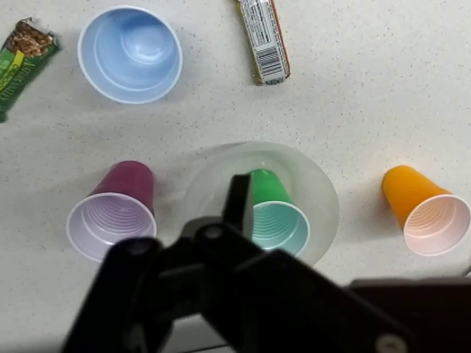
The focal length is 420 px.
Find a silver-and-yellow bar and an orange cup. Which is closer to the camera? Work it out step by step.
Silver-and-yellow bar: at (263, 35), depth: about 48.9 cm
Orange cup: at (409, 192), depth: about 55.2 cm
Depths: 48.9 < 55.2
Closer: silver-and-yellow bar
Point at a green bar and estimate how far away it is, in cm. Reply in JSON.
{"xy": [10, 69], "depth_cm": 47.2}
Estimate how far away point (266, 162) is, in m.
0.580
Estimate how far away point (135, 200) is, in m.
0.443
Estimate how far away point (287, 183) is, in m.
0.591
